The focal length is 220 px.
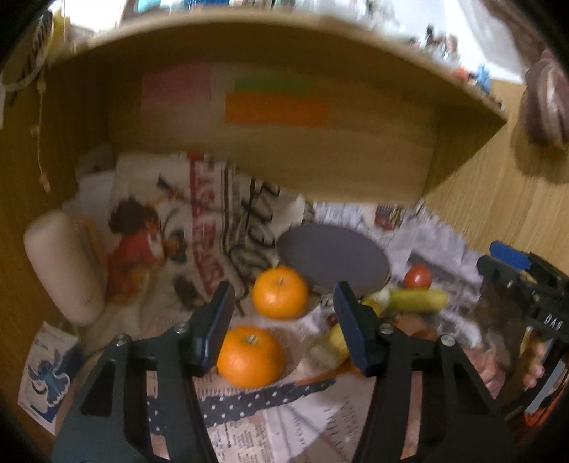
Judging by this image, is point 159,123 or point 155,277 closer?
point 155,277

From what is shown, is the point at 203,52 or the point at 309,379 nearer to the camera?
the point at 309,379

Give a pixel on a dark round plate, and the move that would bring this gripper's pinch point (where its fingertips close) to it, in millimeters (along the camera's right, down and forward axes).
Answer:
(332,256), offset (82, 12, 235)

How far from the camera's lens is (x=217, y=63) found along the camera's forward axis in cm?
30.3

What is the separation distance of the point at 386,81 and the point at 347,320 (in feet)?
1.481

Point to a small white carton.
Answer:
(48,370)

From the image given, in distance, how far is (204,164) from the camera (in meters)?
0.296

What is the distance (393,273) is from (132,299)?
410 millimetres

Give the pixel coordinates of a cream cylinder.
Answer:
(62, 263)

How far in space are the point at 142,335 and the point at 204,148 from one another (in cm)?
34.3

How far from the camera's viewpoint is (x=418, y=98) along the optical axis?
38.2 cm

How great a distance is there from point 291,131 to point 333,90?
0.412 feet

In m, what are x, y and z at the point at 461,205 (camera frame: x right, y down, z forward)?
(0.418, -0.057, 0.391)

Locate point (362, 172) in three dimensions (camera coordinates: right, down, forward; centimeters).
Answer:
(18.2, -13.3, 47.4)

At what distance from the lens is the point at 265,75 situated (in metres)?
0.333

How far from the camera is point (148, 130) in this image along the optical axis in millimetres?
338

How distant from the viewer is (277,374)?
163 mm

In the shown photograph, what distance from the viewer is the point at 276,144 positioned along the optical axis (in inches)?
16.21

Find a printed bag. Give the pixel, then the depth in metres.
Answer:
(170, 228), 0.310 metres

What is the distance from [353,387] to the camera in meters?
0.170

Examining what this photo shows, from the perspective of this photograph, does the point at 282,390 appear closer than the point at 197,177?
Yes
